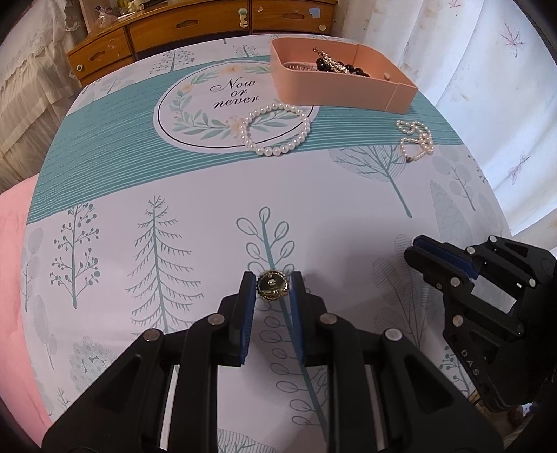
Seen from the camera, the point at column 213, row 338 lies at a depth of 7.0 cm.
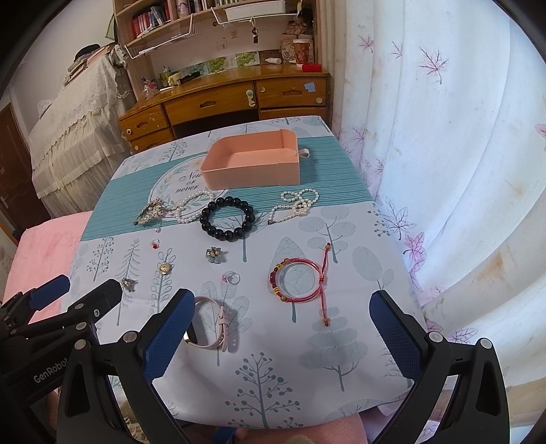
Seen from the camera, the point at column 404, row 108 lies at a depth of 29.5 cm.
